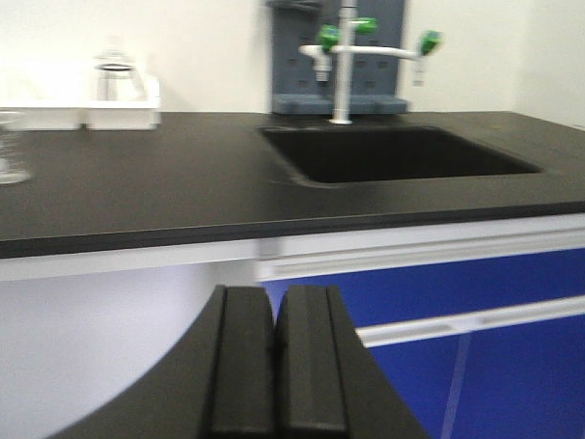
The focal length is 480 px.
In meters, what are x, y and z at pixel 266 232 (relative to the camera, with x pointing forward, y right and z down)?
(0.627, -0.034, 0.016)

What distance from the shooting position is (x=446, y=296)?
0.777 m

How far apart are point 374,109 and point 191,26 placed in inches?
20.86

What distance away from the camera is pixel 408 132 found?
47.40 inches

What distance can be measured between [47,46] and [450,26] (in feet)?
3.550

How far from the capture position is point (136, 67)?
1.137 meters

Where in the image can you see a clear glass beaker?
(3, 147)

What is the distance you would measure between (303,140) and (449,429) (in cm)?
66.2

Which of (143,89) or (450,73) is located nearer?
(143,89)

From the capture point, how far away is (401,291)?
0.757m

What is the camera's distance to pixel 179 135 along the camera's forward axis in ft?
3.366

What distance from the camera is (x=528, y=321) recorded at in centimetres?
85.7

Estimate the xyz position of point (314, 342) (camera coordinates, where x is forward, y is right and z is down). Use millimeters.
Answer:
(95, 4, 24)

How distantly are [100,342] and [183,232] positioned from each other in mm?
417

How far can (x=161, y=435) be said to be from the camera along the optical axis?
68 mm

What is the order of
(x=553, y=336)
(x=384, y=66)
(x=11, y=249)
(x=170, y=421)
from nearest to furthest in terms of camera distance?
1. (x=170, y=421)
2. (x=11, y=249)
3. (x=553, y=336)
4. (x=384, y=66)

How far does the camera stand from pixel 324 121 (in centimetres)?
121.2

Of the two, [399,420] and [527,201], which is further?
[527,201]

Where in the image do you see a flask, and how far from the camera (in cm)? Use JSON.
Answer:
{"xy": [118, 74], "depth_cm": 108.1}
